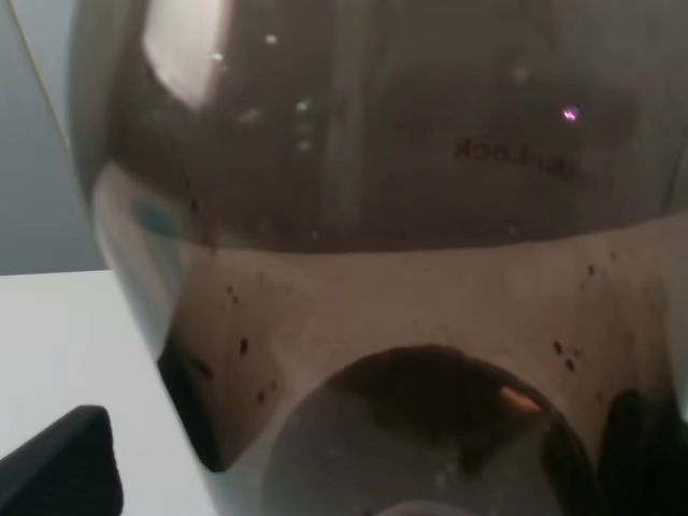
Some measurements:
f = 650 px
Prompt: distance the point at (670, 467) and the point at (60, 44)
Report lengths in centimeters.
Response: Approx. 37.3cm.

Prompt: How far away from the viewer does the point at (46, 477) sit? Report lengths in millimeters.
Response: Approx. 101mm.

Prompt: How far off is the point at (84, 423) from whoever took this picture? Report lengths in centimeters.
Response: Approx. 11.4cm.

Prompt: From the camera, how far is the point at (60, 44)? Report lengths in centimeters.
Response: Approx. 37.1cm.

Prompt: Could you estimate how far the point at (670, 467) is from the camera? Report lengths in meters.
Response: Approx. 0.107m.

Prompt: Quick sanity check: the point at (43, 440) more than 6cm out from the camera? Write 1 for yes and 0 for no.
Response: 1

